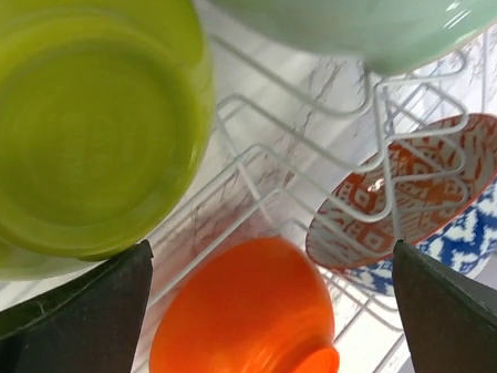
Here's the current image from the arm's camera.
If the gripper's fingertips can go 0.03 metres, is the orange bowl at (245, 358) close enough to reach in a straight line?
No.

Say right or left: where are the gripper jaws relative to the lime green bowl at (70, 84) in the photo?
Right.

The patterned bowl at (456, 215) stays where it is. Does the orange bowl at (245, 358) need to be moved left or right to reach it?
Right.

